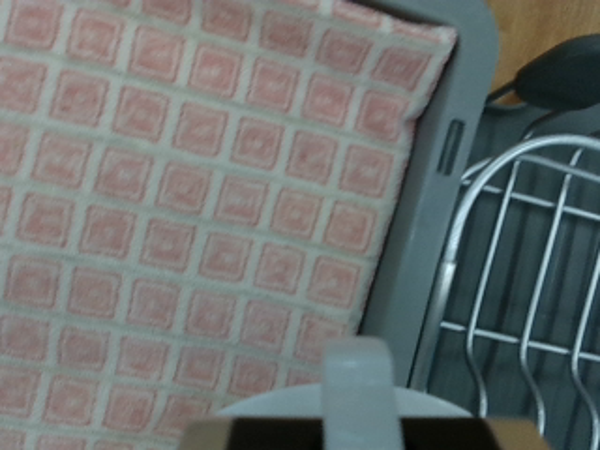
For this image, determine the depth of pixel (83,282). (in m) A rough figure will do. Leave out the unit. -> 0.22
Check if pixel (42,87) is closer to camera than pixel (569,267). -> yes
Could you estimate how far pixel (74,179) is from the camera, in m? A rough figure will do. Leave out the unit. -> 0.21
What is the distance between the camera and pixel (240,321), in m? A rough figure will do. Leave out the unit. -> 0.23
